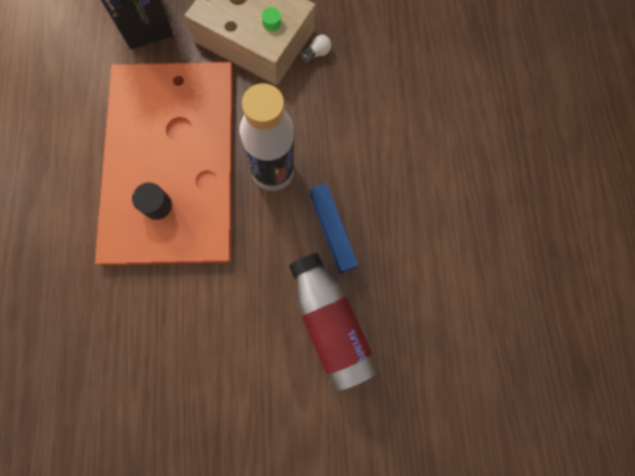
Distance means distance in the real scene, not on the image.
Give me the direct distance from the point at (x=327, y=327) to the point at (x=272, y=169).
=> 5.8 inches
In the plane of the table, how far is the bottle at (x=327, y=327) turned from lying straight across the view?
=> 66 deg
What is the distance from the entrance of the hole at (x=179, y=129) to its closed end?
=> 0.2 inches
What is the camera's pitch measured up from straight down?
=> 13 deg
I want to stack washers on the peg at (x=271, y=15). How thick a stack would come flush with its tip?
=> 0.4 inches
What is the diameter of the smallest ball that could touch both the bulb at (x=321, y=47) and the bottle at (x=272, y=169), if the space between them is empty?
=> 4.1 inches
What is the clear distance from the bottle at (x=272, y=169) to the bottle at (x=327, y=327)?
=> 3.2 inches
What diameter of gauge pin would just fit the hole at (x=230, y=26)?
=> 0.5 inches
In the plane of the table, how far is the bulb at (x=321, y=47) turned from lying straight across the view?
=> 39 deg
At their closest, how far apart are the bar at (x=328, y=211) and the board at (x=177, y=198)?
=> 3.2 inches
